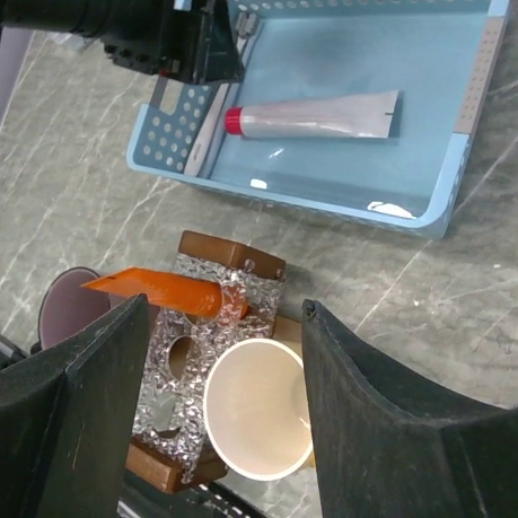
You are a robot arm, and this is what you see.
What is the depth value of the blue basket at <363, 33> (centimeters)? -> 44.9 centimeters.
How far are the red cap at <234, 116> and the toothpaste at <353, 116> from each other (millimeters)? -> 115 millimeters.
